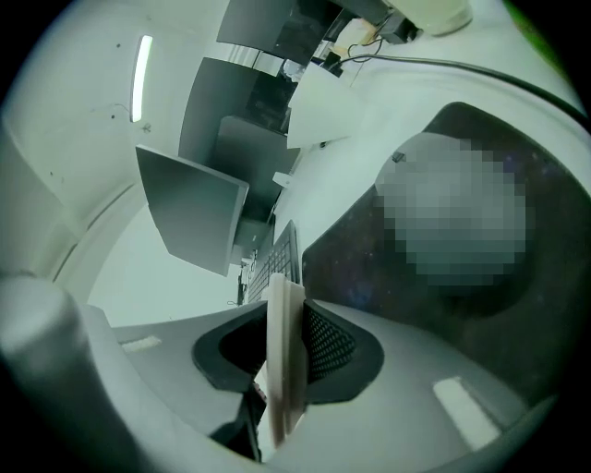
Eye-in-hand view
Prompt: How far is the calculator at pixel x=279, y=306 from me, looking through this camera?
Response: The camera is 3.6 in from the calculator at pixel x=279, y=306.

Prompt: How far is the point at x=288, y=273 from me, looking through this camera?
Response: The camera is 8.5 in from the point at x=288, y=273.

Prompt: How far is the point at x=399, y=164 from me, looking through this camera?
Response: The camera is 2.7 in from the point at x=399, y=164.

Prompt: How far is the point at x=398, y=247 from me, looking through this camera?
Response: The camera is 3.3 in from the point at x=398, y=247.

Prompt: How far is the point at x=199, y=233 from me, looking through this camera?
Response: The camera is 15.3 in from the point at x=199, y=233.

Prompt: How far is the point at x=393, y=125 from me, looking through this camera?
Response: The camera is 4.1 in from the point at x=393, y=125.

